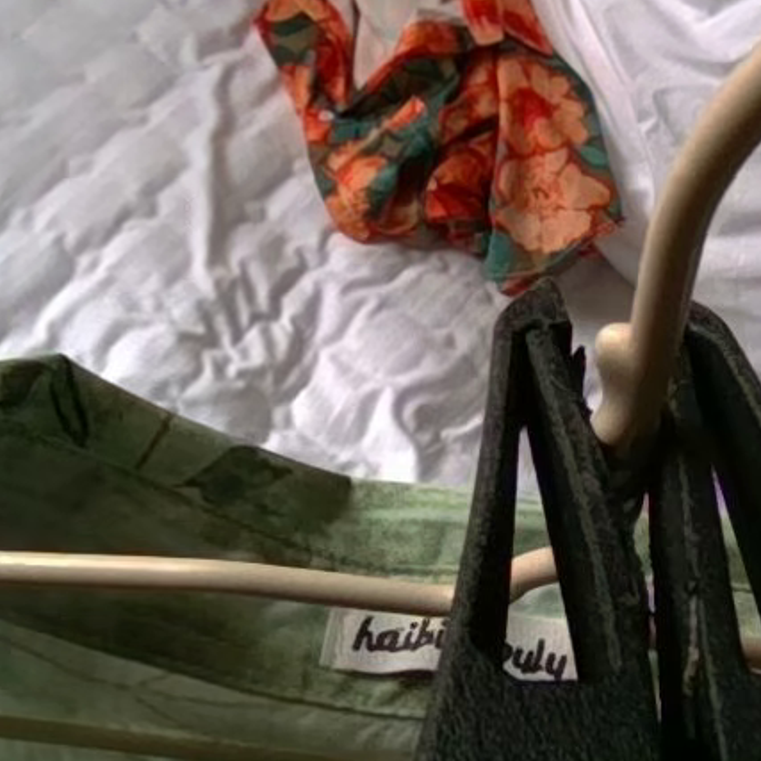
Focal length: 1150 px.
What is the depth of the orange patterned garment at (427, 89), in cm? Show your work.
True size ≈ 22.7 cm
Endpoints: (308, 159), (539, 24)
Apparent size = sqrt((539 - 308)^2 + (159 - 24)^2) = 268 px
Distance from the camera = focal length * true size / apparent size = 1150 * 22.7 / 268 = 97.4 cm
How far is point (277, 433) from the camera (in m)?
0.84
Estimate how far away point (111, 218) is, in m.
0.88
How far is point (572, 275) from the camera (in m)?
1.00
